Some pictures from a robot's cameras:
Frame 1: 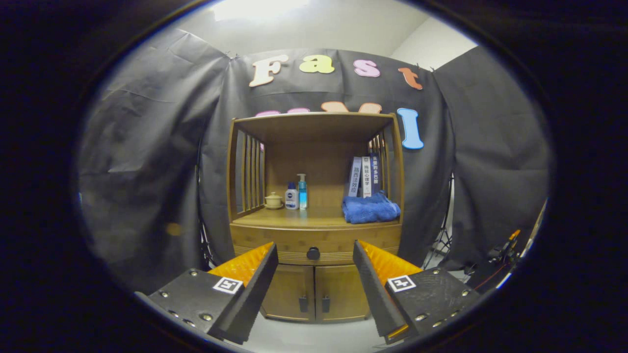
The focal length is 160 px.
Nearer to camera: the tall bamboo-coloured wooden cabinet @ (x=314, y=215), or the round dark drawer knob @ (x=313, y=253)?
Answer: That's the round dark drawer knob.
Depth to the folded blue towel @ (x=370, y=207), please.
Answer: 45.9cm.
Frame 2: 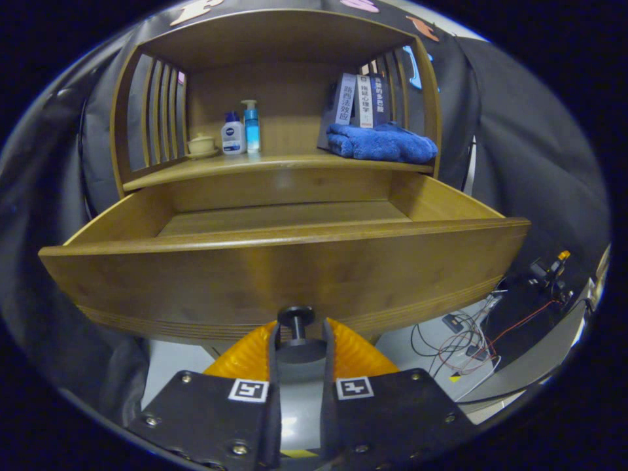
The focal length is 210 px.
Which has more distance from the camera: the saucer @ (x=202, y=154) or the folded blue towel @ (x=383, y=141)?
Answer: The saucer, I'd say.
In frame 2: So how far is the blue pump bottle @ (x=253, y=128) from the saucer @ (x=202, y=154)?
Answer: Best guess: 15.4cm.
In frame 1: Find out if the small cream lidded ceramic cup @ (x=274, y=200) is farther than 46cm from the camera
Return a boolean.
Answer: true
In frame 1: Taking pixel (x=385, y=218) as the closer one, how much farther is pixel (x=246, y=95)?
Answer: Pixel (x=246, y=95) is 35.1cm farther back.
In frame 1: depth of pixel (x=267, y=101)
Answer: It's 80.8cm away.
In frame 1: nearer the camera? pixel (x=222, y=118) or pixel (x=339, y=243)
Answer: Pixel (x=339, y=243).
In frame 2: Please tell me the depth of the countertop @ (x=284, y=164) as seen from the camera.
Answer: Looks like 28.2cm.
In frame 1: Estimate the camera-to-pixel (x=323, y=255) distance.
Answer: It's roughly 43.5cm from the lens.
